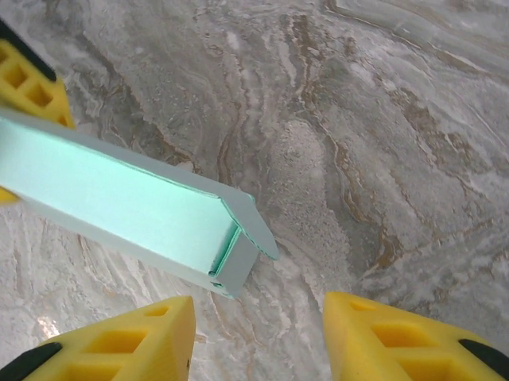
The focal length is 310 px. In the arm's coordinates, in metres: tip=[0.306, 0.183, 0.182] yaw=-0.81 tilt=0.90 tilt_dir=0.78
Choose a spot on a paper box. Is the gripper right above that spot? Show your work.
Paper box: pixel (186, 224)
Spot straight below the gripper: (265, 328)
Gap right in the picture ≈ -0.032 m
Gap up in the picture ≈ 0.039 m
Picture right, in the arm's axes = (cos(yaw), sin(yaw)) = (cos(-0.81), sin(-0.81)) = (0.689, -0.724)
Picture up, in the arm's axes = (-sin(yaw), cos(yaw)) = (0.724, 0.689)
Move = gap right × picture right + gap up × picture up = -0.032 × (0.689, -0.724) + 0.039 × (0.724, 0.689) = (0.006, 0.050) m
Target = tip + move = (0.306, 0.183) + (0.006, 0.050) = (0.312, 0.233) m
Length of the move = √(0.006² + 0.050²) = 0.050 m
Lined up (within 0.02 m)? 0.050 ≥ 0.02, so no
